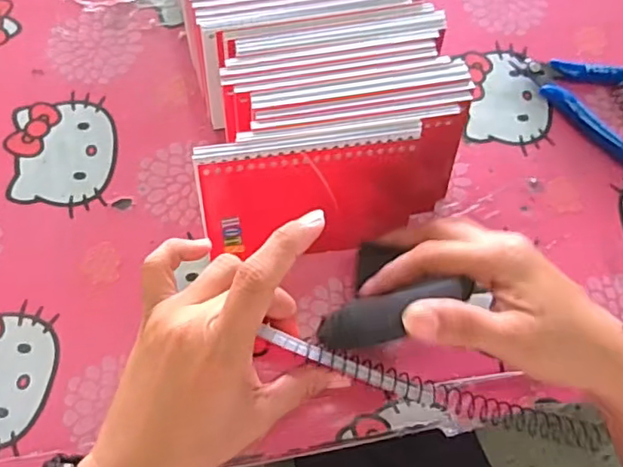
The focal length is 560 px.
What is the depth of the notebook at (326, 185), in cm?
34.2
